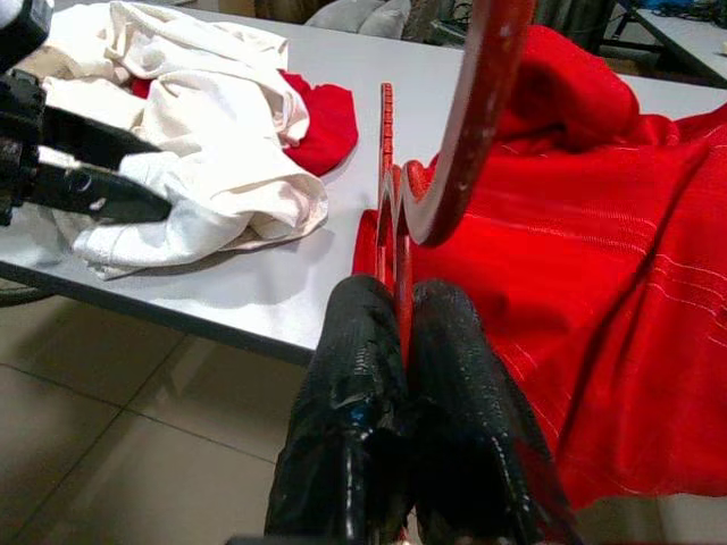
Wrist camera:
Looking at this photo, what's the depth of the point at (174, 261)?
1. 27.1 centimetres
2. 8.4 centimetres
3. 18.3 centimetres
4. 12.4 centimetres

1.

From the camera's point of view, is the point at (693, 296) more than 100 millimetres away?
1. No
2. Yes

2.

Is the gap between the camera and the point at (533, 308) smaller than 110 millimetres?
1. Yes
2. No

2.

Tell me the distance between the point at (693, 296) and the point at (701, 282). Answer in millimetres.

8 millimetres

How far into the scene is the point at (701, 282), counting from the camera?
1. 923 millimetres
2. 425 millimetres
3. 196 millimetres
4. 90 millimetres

3.

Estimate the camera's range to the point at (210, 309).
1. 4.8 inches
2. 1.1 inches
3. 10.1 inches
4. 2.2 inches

3.

